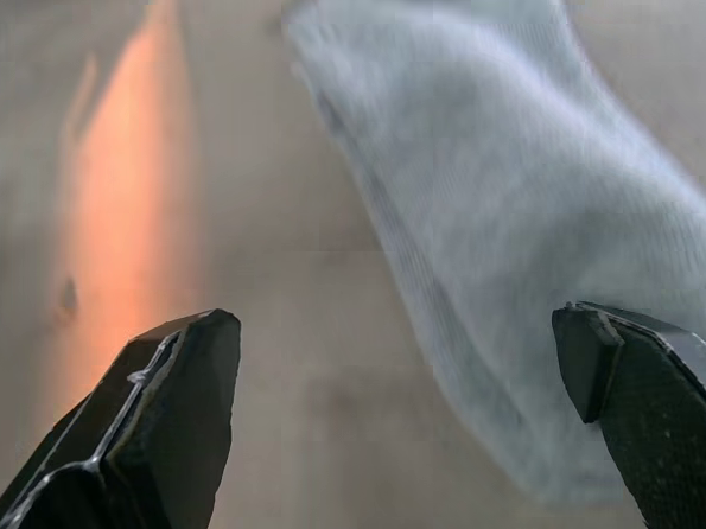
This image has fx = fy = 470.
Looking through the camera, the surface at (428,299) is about 12 cm away.
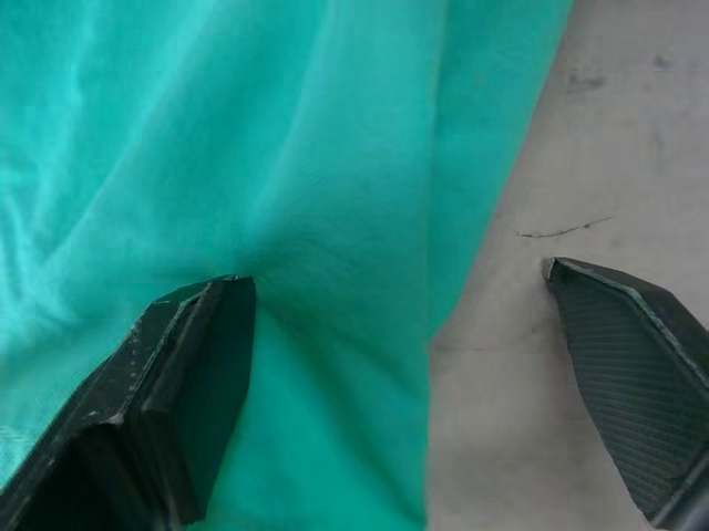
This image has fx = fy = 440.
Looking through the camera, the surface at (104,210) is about 10 cm away.
